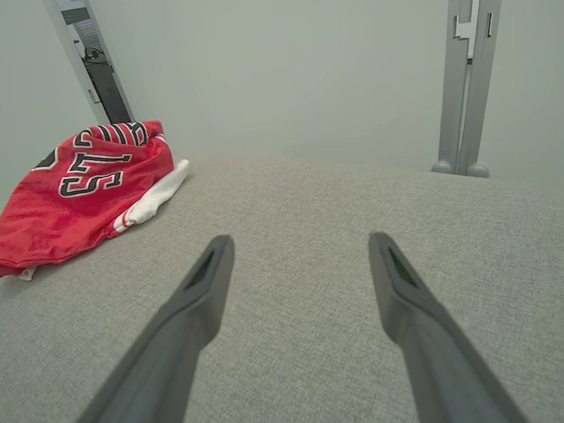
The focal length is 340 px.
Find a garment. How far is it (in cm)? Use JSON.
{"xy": [71, 191], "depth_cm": 37.0}
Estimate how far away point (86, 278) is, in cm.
32.4
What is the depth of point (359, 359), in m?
0.200
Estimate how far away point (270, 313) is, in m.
0.242
